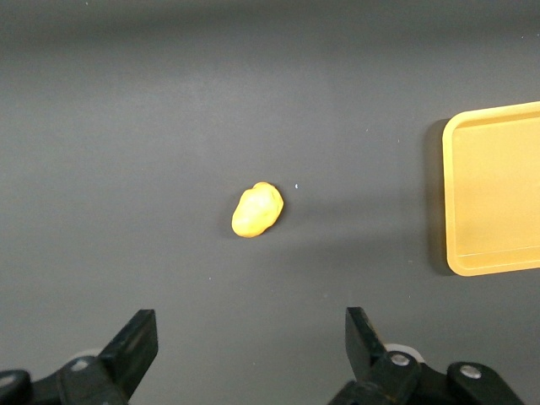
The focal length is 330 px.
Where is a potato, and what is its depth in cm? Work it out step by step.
Pixel: (256, 211)
Opposite edges: (245, 237), (271, 184)
Span in pixels = sqrt((271 - 245)^2 + (237 - 184)^2) = 59 px
Physical span ≈ 9.2 cm
Distance from the camera = focal length * physical span / span in pixels = 330 * 9.2 / 59 = 51.5 cm
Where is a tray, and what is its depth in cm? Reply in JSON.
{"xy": [450, 202], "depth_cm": 51.6}
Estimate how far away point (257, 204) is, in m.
0.49
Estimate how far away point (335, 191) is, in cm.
54.1
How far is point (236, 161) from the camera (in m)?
0.53
